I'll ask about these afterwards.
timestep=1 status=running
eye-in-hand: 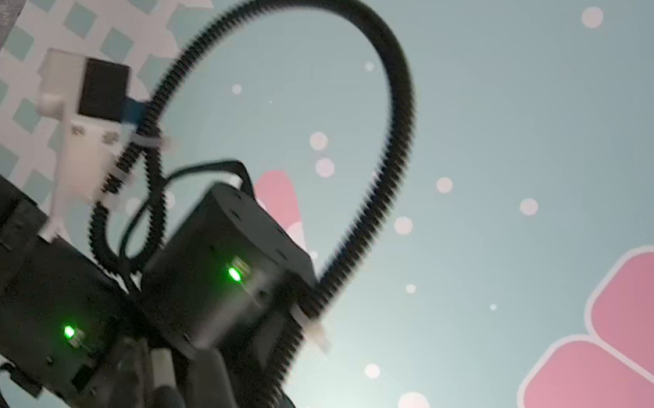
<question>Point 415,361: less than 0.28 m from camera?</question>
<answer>no</answer>
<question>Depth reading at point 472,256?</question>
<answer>roughly 0.618 m</answer>
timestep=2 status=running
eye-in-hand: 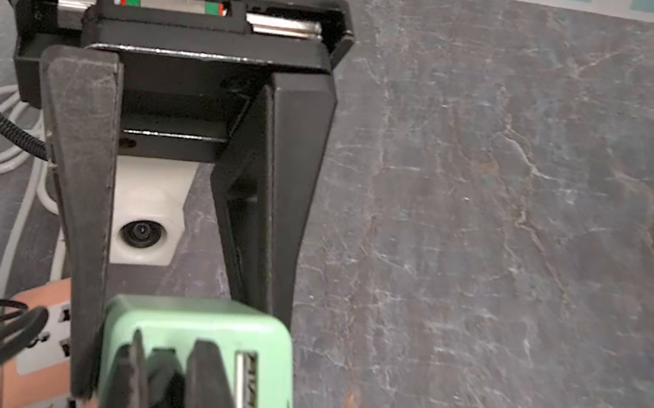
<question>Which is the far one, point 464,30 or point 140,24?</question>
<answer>point 464,30</answer>
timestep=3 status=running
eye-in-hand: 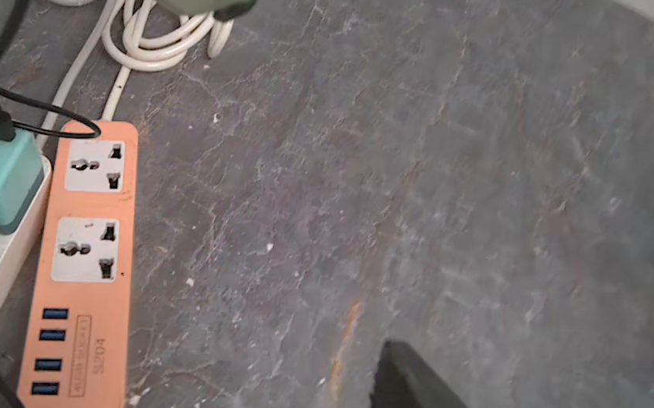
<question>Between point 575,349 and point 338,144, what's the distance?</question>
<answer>roughly 0.163 m</answer>
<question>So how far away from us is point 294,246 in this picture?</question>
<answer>roughly 0.336 m</answer>
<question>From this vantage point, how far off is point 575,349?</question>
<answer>roughly 0.360 m</answer>
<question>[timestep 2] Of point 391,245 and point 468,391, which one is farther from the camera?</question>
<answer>point 391,245</answer>
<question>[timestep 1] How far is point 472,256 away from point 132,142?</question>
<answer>roughly 0.436 m</answer>
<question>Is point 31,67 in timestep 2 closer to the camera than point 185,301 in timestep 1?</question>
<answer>yes</answer>
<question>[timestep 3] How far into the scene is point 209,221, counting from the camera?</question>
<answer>roughly 0.326 m</answer>
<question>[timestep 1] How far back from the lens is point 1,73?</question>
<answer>roughly 0.504 m</answer>
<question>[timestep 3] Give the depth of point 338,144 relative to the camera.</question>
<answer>roughly 0.384 m</answer>
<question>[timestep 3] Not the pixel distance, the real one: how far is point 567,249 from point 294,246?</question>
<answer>roughly 0.171 m</answer>
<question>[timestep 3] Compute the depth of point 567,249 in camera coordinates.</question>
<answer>roughly 0.394 m</answer>
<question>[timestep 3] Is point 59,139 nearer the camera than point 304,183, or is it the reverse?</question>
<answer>point 59,139</answer>
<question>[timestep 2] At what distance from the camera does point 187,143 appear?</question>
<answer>roughly 0.178 m</answer>
